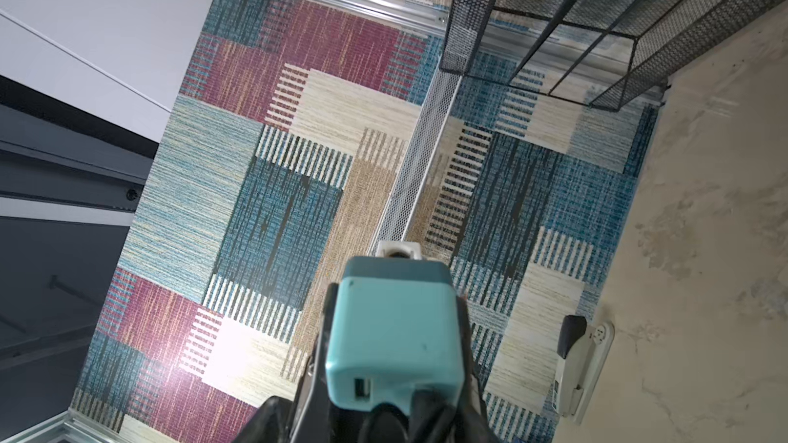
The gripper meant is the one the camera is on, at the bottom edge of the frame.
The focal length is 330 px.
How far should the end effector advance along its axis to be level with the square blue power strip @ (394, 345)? 0.7 centimetres.
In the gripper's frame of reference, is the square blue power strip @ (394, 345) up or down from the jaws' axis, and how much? Up: 2.1 centimetres.
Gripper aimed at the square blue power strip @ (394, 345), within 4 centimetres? Yes.
